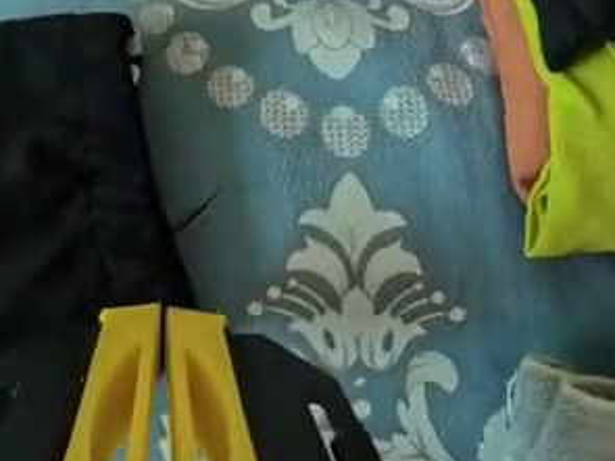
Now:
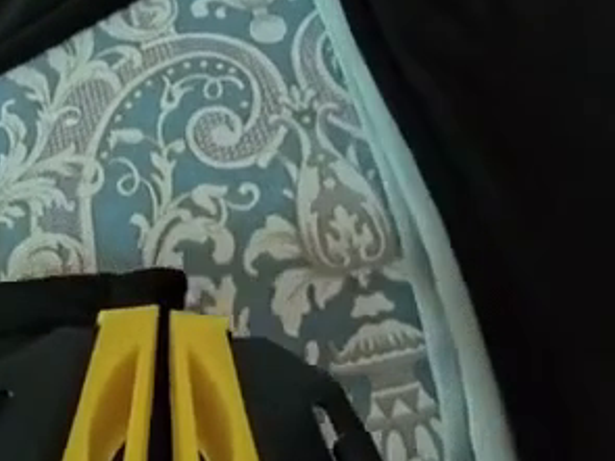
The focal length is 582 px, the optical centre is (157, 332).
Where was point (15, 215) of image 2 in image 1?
out of view
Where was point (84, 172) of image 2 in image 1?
out of view
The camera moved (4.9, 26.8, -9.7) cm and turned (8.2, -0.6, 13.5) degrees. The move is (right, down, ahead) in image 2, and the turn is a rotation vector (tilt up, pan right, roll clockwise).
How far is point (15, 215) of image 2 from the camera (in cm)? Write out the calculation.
Same point in image 1: out of view, so can't triangulate
Estimated depth ≈ 25.9 cm
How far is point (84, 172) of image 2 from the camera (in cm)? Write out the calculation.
Same point in image 1: out of view, so can't triangulate
Estimated depth ≈ 25.3 cm
